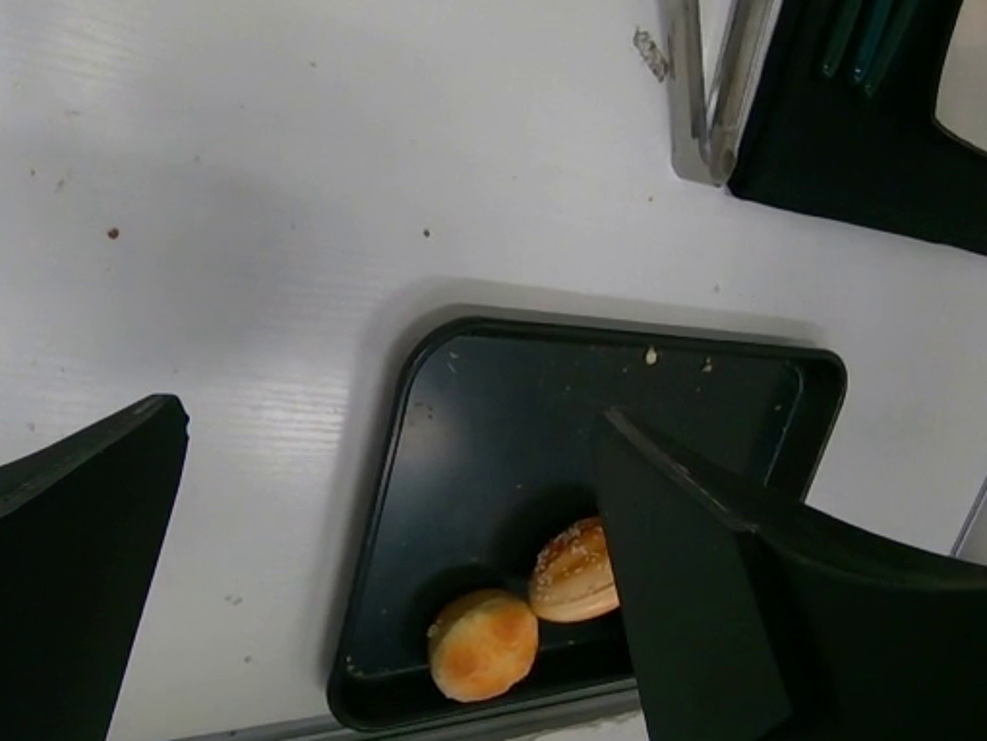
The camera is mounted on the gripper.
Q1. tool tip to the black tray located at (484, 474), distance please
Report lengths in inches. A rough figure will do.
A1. About 11 in.

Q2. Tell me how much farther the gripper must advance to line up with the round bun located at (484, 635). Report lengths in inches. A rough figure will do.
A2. About 2 in.

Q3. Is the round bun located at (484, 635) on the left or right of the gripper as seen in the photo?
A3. Right.

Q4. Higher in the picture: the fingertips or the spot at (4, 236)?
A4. The spot at (4, 236).

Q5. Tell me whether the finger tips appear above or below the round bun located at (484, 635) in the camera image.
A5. Above.

